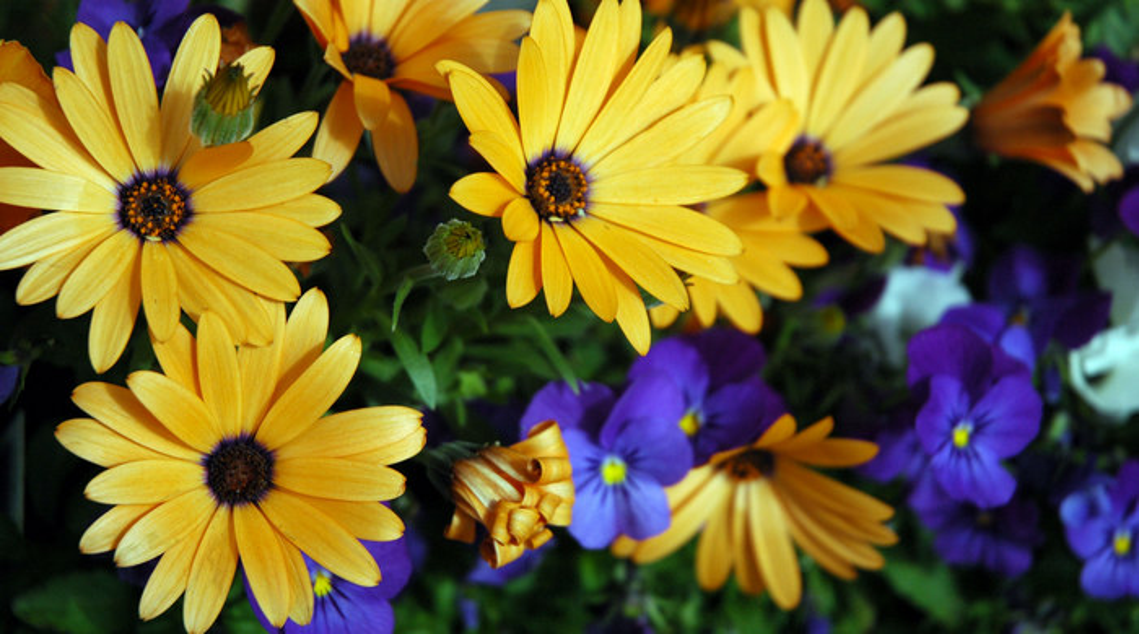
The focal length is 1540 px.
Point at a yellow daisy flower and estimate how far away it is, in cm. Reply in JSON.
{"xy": [773, 512], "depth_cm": 32.2}
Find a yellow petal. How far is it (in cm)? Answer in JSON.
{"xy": [186, 85], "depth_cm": 25.1}
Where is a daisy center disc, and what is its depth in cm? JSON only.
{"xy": [240, 470], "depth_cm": 25.8}
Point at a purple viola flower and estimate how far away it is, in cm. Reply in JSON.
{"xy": [619, 454], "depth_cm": 30.0}
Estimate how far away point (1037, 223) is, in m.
0.370
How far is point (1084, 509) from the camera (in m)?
0.329
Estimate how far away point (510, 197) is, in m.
0.257
